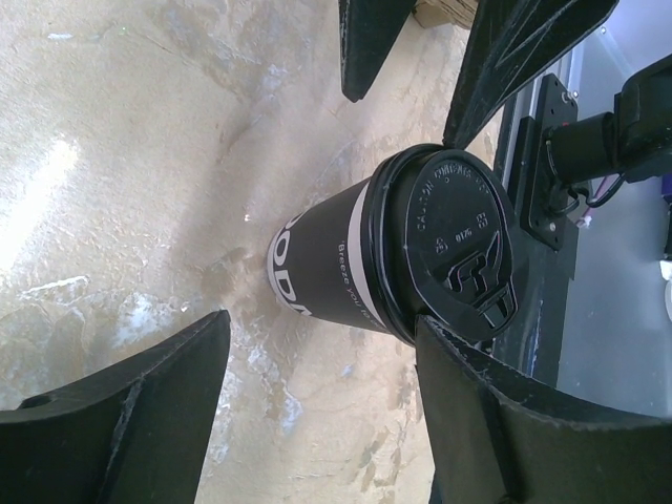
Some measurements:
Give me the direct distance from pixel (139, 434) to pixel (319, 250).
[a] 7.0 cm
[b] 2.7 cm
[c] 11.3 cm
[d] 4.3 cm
c

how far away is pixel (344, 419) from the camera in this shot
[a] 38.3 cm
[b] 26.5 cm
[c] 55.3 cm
b

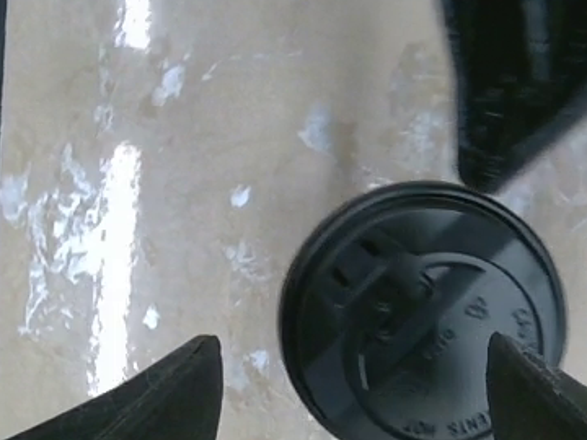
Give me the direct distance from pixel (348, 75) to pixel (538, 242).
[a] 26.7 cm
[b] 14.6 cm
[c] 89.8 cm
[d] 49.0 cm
b

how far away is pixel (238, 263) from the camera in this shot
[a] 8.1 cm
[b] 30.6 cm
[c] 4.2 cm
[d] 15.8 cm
b

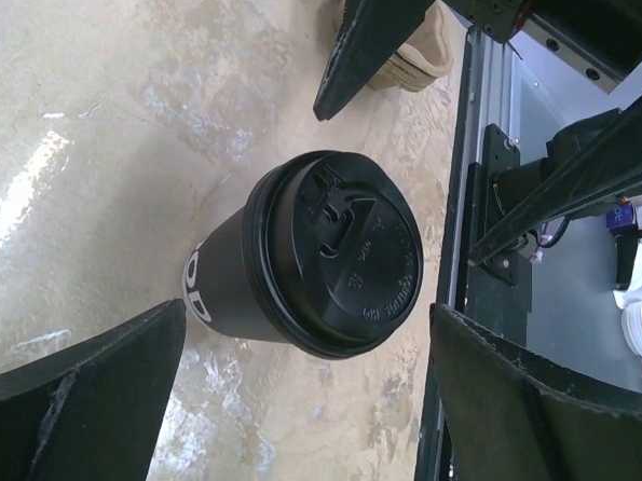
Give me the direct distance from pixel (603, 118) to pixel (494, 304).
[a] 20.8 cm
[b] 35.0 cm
a

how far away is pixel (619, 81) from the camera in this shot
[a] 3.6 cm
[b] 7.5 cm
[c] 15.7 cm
c

